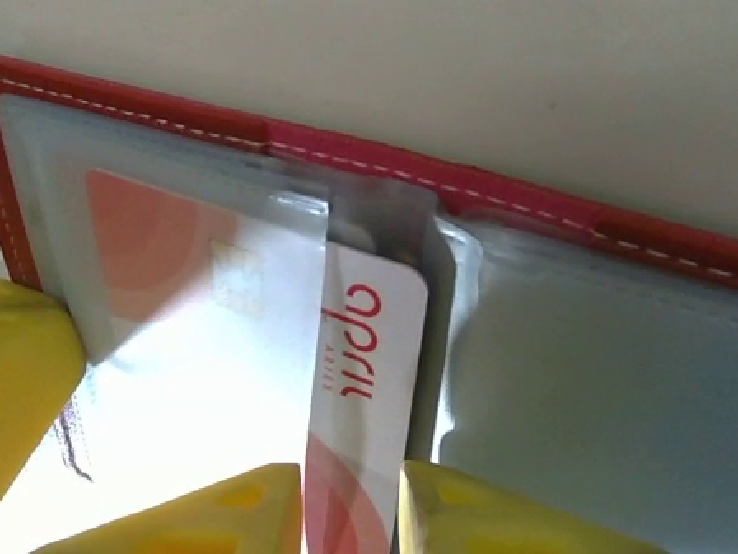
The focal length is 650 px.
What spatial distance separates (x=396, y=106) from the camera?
3.12 inches

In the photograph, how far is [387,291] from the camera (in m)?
0.09

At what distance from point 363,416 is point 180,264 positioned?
37 mm

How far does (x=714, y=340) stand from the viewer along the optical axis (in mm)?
74

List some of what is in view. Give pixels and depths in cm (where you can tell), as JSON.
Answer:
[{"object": "clear pocket", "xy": [198, 314]}, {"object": "credit card", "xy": [371, 363], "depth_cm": 9.2}]

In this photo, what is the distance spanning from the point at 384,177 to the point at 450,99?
0.041ft

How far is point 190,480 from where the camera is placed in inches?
5.22

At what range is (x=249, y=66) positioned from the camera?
0.09 m

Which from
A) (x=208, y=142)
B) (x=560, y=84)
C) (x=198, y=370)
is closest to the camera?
(x=560, y=84)

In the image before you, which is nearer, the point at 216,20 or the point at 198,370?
the point at 216,20

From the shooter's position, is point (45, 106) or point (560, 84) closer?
point (560, 84)

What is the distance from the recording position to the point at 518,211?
0.08m

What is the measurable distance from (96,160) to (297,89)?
36mm

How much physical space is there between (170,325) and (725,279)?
3.23 inches

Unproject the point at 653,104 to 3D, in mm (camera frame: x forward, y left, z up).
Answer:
(67, -29, 18)

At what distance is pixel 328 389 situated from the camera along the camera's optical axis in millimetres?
99

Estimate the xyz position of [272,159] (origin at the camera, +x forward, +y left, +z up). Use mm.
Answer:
(87, 13, 16)

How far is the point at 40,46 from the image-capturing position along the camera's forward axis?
0.10m
